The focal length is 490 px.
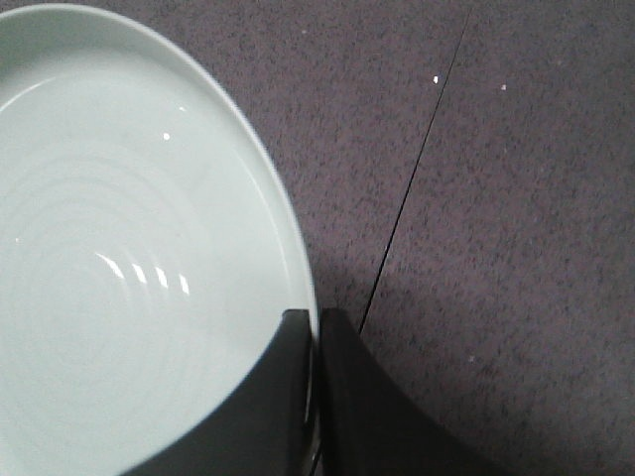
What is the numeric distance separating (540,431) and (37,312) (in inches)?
11.45

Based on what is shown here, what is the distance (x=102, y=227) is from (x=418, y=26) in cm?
42.2

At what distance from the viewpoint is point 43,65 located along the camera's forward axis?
7.29 inches

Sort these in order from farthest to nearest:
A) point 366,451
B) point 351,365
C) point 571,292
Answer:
point 571,292 > point 351,365 > point 366,451

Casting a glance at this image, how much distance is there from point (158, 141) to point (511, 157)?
12.81 inches

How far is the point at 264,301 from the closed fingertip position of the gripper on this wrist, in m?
0.038

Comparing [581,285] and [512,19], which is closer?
[581,285]

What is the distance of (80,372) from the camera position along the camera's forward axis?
16.0 centimetres

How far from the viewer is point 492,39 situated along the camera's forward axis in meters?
0.482

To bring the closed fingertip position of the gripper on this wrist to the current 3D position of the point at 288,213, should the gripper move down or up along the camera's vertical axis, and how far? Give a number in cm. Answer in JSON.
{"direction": "up", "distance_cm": 3.2}

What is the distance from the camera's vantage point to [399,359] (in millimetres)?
338

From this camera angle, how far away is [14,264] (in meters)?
0.177

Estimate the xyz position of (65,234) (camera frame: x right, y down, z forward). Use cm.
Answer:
(-8.9, 0.4, 17.5)

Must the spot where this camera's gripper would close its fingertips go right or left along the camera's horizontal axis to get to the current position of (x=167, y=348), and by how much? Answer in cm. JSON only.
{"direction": "left", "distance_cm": 4.7}

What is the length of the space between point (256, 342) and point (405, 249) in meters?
0.235

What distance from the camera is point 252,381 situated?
0.083 meters

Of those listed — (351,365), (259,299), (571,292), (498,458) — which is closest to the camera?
(351,365)

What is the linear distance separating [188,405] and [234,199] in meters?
0.068

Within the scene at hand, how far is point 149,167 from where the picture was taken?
174mm

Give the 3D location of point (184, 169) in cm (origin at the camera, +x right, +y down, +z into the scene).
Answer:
(-4.6, -1.9, 17.2)

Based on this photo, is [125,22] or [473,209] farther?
[473,209]

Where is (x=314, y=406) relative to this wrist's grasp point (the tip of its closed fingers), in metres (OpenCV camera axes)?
(-0.001, 0.012, -0.009)

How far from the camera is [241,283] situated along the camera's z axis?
156mm

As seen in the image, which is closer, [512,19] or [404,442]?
[404,442]

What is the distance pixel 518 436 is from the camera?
308 mm

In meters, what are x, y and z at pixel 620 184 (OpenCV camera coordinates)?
(0.244, -0.030, 0.398)

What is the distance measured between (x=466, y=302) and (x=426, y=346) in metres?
0.043
